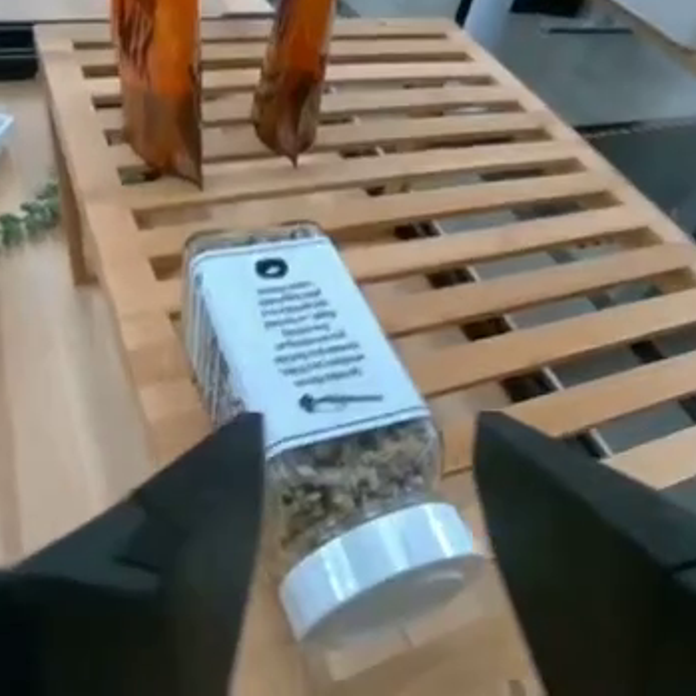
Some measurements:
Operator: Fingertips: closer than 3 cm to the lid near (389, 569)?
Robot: Yes.
